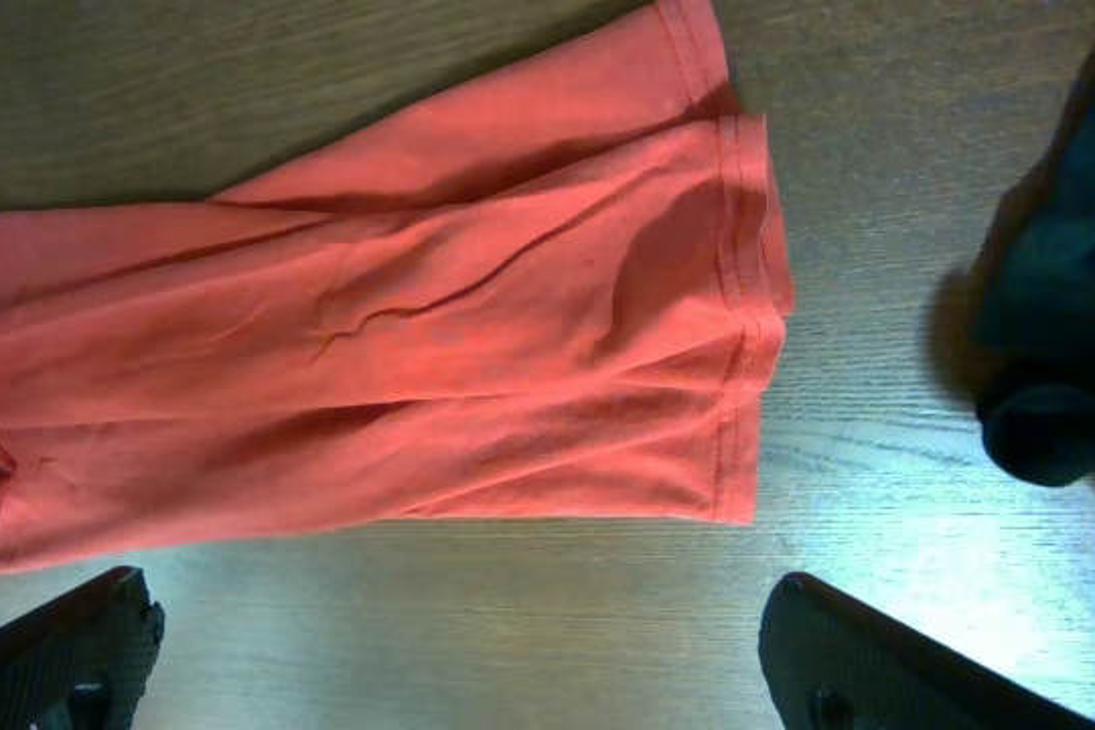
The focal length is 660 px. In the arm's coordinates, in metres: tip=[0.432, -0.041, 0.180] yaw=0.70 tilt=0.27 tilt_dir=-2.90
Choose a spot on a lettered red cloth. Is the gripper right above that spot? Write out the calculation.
Lettered red cloth: pixel (449, 327)
Where the gripper would land: (564, 328)
Error right in the picture ≈ -0.044 m
Error up in the picture ≈ -0.002 m
Picture right, in the arm's axes = (cos(yaw), sin(yaw)) = (cos(0.70), sin(0.70)) = (0.765, 0.644)
Picture up, in the arm's axes = (-sin(yaw), cos(yaw)) = (-0.644, 0.765)
Move = error right * picture right + error up * picture up = -0.044 * (0.765, 0.644) + (-0.002) * (-0.644, 0.765) = (-0.032, -0.030) m
New position = tip + move = (0.432, -0.041) + (-0.032, -0.030) = (0.400, -0.071) m
Distance to move = sqrt((-0.032)^2 + (-0.030)^2) = 0.044 m
Lined up (within 0.02 m)? 0.044 >= 0.02, so no
